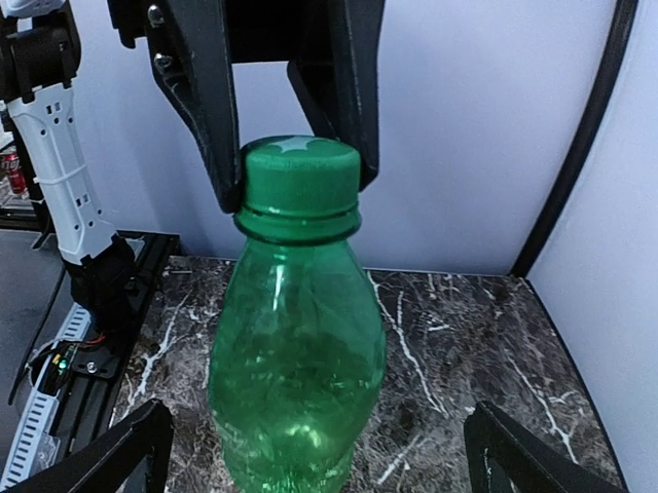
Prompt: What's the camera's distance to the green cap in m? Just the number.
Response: 0.070

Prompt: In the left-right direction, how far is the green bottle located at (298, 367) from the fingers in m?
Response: left: 0.005

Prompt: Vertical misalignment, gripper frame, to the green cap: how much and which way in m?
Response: up: 0.069

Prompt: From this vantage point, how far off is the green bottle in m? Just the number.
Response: 0.083

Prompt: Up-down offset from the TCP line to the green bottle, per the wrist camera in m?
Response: up: 0.025

